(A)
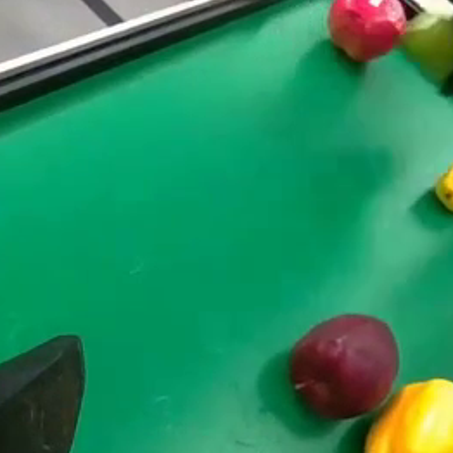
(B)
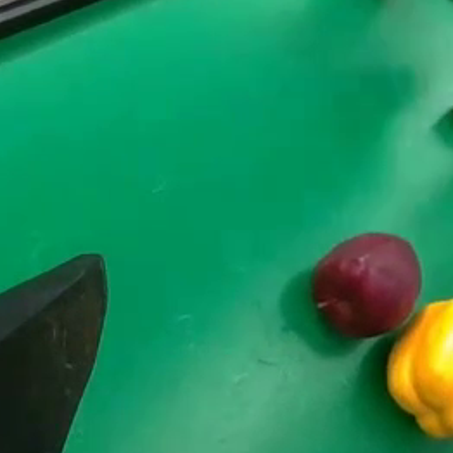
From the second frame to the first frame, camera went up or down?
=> up
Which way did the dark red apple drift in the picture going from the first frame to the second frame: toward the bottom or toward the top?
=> toward the top
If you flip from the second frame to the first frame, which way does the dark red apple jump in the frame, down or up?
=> down
